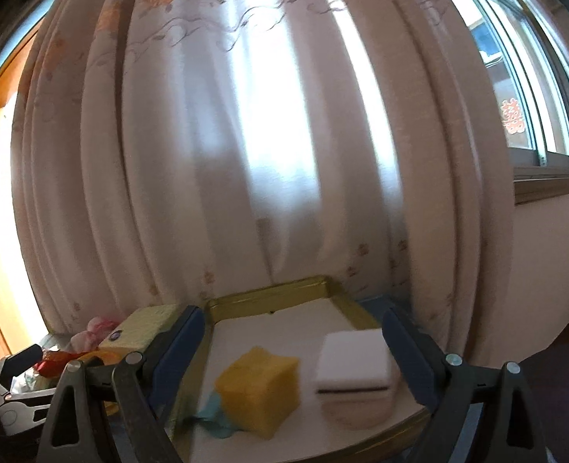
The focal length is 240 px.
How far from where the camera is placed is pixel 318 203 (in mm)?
339

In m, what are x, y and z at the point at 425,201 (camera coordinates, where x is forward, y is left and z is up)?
(0.229, -0.154, 0.035)

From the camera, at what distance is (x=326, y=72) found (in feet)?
0.903

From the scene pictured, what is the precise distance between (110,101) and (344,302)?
48.5 centimetres

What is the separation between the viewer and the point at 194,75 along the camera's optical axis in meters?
0.275

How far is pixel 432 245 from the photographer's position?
0.234 m

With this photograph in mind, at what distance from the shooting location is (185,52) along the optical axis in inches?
10.36

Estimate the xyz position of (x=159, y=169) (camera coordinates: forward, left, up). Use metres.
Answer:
(0.309, 0.183, 0.091)

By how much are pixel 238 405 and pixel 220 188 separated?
10.34 inches

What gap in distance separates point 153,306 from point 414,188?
1.409 ft

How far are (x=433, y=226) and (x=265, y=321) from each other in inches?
10.73

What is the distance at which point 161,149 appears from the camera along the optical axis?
30.2 cm

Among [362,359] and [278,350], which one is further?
[278,350]

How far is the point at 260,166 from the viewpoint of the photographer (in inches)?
12.89

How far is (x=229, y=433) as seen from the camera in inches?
5.92

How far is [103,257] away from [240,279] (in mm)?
245

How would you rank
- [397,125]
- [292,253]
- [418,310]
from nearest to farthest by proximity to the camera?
1. [397,125]
2. [418,310]
3. [292,253]

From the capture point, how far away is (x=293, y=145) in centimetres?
32.2

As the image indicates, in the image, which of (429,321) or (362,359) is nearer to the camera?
(362,359)

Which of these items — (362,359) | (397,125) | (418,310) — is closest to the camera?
(362,359)

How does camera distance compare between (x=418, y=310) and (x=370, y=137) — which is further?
(x=370, y=137)

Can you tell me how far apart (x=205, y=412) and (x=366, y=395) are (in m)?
0.143

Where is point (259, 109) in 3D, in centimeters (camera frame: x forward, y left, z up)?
(31.5, 3.7, 17.7)
